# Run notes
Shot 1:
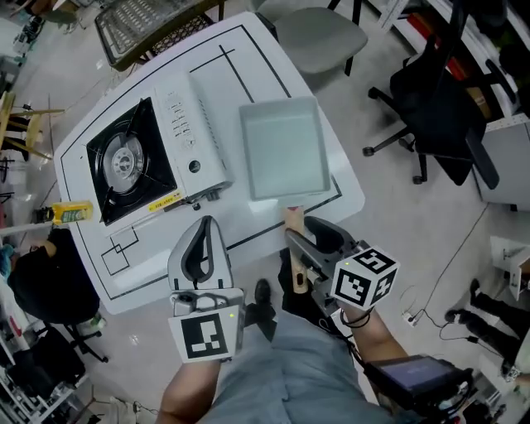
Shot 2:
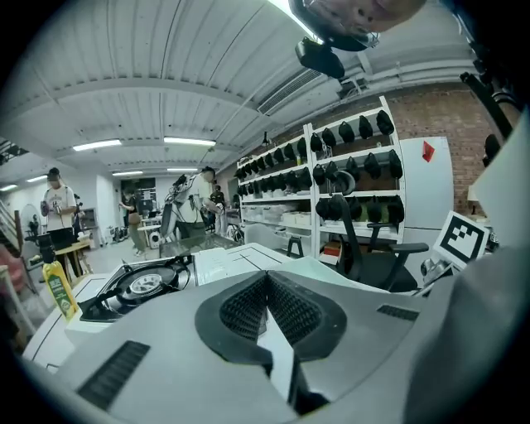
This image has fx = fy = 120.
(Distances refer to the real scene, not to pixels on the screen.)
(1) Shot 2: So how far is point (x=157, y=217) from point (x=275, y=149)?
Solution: About 3.8 m, straight-line.
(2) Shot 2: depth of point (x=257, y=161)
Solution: Roughly 2.5 m from the viewpoint.
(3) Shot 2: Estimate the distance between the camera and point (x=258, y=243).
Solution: 1.1 m.
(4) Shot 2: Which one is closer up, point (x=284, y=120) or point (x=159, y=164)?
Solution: Point (x=284, y=120) is closest.
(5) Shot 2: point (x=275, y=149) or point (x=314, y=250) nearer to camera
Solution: Point (x=314, y=250) is in front.
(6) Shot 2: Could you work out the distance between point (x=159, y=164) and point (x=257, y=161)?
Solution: roughly 4.4 m
